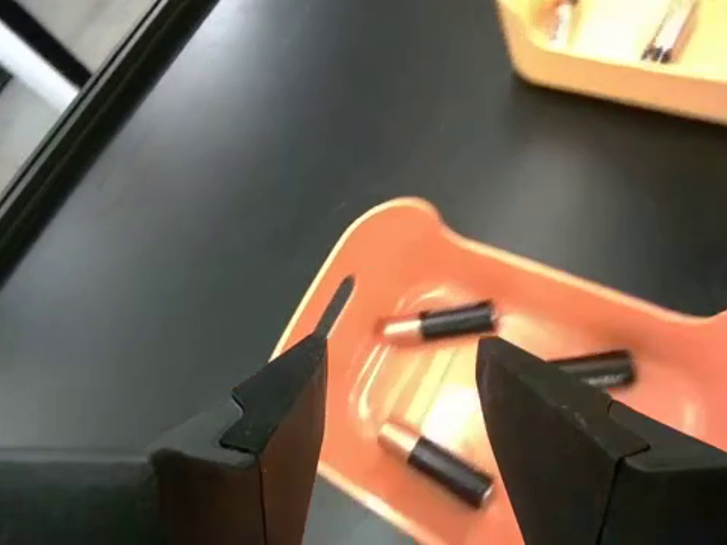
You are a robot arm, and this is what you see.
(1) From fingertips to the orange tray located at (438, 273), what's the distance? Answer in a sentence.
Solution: Right now, the orange tray located at (438, 273) is 11.5 cm from the gripper tips.
